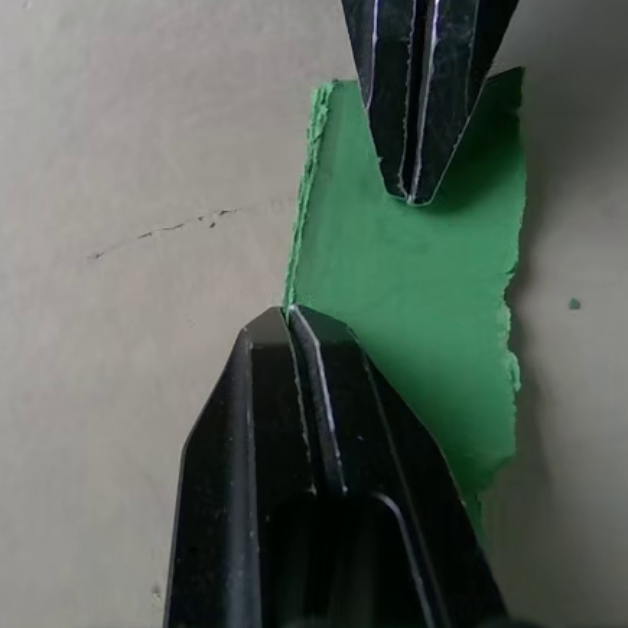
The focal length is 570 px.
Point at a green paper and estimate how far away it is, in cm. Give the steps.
Location: (415, 277)
Edges: (288, 279), (506, 287)
Apparent span = sqrt((506 - 288)^2 + (287 - 279)^2) = 218 px
Real span ≈ 3.9 cm
Distance = focal length * real span / apparent span = 570 * 3.9 / 218 = 10.2 cm
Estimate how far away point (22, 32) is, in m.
0.147
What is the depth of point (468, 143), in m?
0.111
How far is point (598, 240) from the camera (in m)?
0.105
